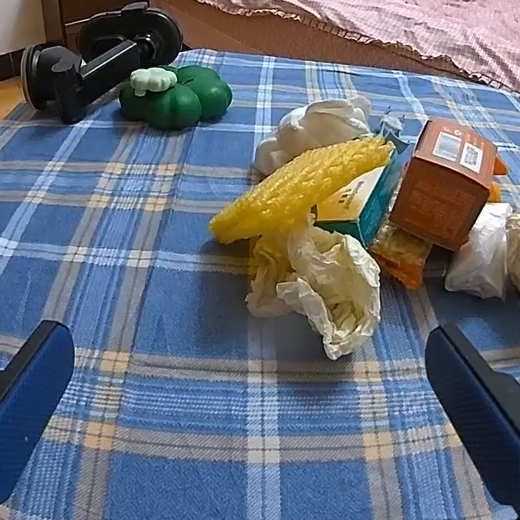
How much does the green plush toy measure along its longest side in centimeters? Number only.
9.5

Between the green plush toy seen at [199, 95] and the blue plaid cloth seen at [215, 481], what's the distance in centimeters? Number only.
28.9

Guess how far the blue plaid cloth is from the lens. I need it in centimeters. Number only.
14.3

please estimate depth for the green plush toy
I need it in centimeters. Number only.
35.4

